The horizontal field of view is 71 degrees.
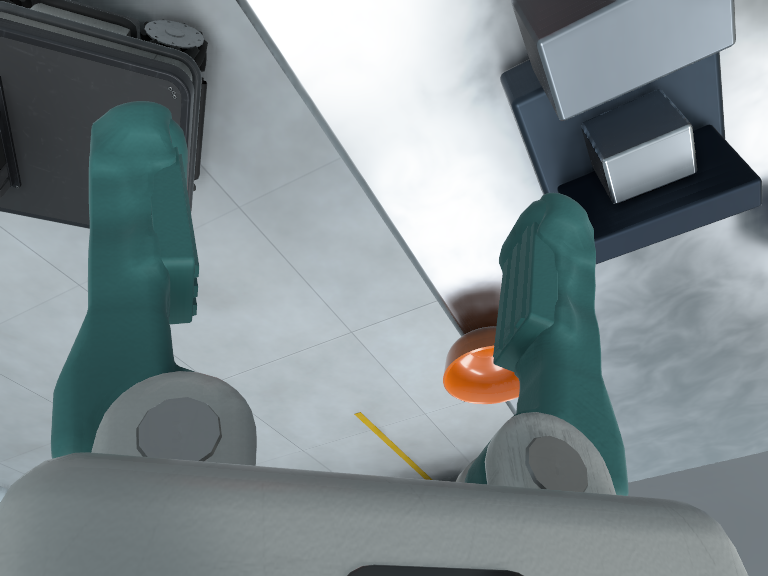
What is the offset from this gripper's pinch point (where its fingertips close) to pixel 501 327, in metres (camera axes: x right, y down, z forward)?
(0.029, 0.030, -0.012)

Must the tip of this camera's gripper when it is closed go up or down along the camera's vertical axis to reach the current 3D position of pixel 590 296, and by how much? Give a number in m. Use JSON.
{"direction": "down", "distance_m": 0.024}

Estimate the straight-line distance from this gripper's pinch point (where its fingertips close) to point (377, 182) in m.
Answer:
0.35

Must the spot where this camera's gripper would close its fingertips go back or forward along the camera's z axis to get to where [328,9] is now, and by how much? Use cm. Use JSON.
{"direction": "forward", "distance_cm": 24.0}

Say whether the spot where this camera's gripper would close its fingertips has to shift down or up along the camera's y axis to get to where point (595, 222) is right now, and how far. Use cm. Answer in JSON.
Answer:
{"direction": "up", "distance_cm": 2.3}

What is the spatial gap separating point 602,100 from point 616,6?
0.05m

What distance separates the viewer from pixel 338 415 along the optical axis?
2.19m

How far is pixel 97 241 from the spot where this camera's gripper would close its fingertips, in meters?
0.06

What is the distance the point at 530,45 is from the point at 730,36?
96 mm

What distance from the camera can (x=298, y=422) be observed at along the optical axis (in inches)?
87.36

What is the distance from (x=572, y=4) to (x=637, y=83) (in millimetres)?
53

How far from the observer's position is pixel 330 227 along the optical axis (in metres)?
1.49

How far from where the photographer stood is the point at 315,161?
1.34m

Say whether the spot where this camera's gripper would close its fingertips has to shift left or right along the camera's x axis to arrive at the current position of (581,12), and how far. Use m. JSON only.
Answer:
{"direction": "right", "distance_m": 0.102}

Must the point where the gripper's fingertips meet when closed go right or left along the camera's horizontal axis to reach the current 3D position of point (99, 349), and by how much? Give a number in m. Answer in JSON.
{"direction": "left", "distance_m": 0.031}

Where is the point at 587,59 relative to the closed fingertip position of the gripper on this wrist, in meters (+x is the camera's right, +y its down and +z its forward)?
(0.108, -0.094, 0.151)

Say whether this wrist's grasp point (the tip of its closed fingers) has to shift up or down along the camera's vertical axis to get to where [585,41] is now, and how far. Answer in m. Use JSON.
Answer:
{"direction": "up", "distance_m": 0.100}

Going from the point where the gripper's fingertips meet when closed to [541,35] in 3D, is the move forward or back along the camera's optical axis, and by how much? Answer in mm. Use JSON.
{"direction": "forward", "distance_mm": 146}

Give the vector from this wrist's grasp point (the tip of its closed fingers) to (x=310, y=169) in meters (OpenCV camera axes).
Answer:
(-0.180, -0.277, 1.234)

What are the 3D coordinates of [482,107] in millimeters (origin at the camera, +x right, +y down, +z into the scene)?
(76, -139, 415)
